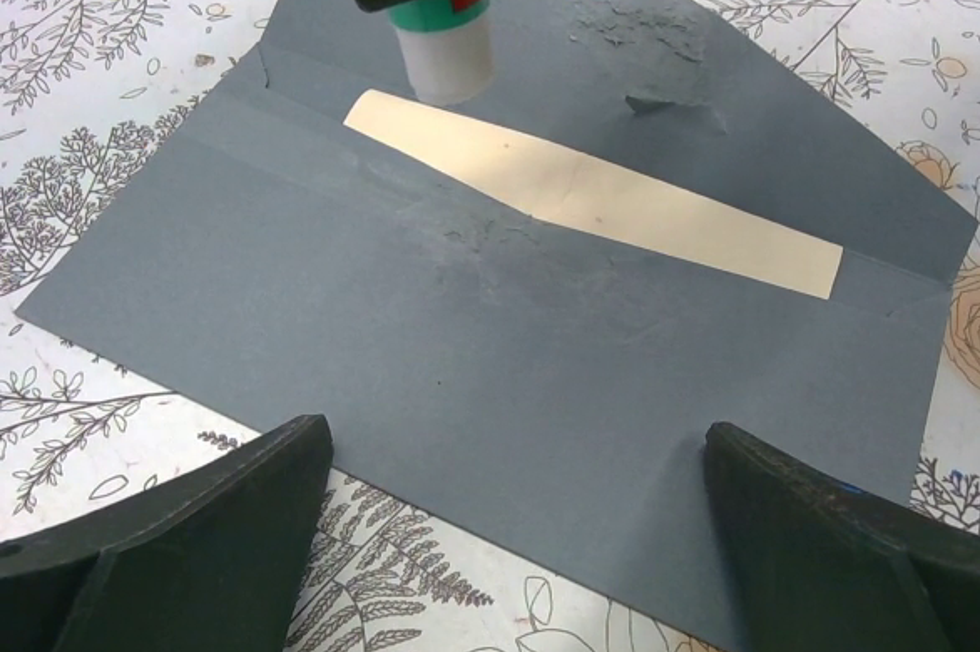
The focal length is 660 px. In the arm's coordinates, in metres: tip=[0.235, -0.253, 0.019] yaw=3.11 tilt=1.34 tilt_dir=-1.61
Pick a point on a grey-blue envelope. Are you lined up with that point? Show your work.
Grey-blue envelope: at (502, 350)
Going straight down, the gripper lands at: (515, 441)
Offset right in the image ~ -0.004 m
Offset up in the image ~ 0.024 m
Image right, in the arm's axes = (cos(yaw), sin(yaw)) = (cos(3.11), sin(3.11)) = (-1.000, 0.032)
Image up, in the arm's axes = (-sin(yaw), cos(yaw)) = (-0.032, -1.000)
Move = offset right * image right + offset up * image up = -0.004 * (-1.000, 0.032) + 0.024 * (-0.032, -1.000) = (0.003, -0.024) m
New position = tip + move = (0.235, -0.253) + (0.003, -0.024) = (0.238, -0.277) m
Distance to move = sqrt(0.003**2 + (-0.024)**2) = 0.024 m
Lined up (within 0.02 m)? 0.024 >= 0.02, so no
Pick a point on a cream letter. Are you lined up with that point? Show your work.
Cream letter: at (602, 199)
Going straight down, the gripper lands at: (515, 441)
Offset right in the image ~ 0.024 m
Offset up in the image ~ 0.071 m
Image right, in the arm's axes = (cos(yaw), sin(yaw)) = (cos(3.11), sin(3.11)) = (-1.000, 0.032)
Image up, in the arm's axes = (-sin(yaw), cos(yaw)) = (-0.032, -1.000)
Move = offset right * image right + offset up * image up = 0.024 * (-1.000, 0.032) + 0.071 * (-0.032, -1.000) = (-0.026, -0.070) m
New position = tip + move = (0.235, -0.253) + (-0.026, -0.070) = (0.209, -0.323) m
Distance to move = sqrt((-0.026)**2 + (-0.070)**2) = 0.075 m
Lined up (within 0.02 m)? 0.075 >= 0.02, so no
